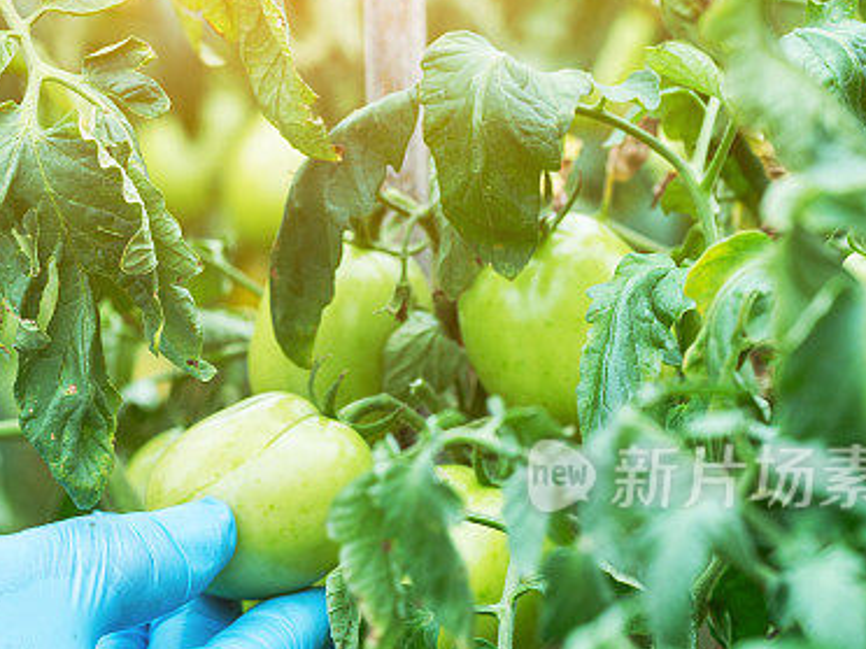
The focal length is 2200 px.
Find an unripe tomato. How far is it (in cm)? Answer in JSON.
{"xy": [266, 487], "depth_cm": 57.0}
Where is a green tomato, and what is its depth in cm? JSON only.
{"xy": [487, 578], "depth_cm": 55.4}
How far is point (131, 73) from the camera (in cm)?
53.7
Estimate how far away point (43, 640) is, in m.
0.56
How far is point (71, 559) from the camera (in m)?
0.57
